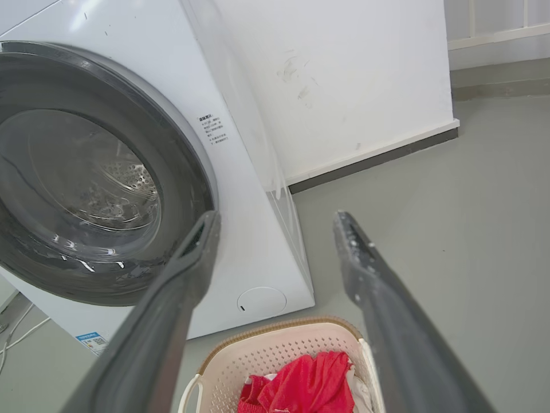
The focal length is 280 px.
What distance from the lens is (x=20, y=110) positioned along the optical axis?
1.340 feet

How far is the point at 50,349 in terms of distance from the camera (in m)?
0.96

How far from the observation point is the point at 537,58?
1215mm

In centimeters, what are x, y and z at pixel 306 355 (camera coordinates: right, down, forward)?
(5.9, 28.2, 53.4)

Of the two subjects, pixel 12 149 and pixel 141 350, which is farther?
pixel 12 149

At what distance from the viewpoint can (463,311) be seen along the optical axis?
559 mm

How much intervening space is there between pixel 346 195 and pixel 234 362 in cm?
70.6

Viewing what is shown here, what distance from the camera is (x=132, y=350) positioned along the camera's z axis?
68mm

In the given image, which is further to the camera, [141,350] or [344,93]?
[344,93]

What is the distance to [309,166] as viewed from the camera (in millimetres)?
1153

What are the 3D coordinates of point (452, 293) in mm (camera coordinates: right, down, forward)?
(378, 186, 597)

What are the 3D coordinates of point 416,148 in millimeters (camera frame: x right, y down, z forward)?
(562, -229, 1118)

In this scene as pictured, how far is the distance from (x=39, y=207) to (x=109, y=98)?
32.6 cm

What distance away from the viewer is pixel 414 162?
1.08 m

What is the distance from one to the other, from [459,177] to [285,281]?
0.68 meters

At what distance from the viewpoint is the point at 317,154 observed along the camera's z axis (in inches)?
44.40

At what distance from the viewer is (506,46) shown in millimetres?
1252

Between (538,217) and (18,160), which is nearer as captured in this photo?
(18,160)

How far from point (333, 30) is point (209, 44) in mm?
614

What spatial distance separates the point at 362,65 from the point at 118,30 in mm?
809

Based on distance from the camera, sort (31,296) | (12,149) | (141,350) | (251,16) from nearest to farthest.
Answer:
(141,350) → (12,149) → (31,296) → (251,16)

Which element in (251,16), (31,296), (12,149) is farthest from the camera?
(251,16)

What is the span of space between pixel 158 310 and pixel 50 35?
0.49 meters
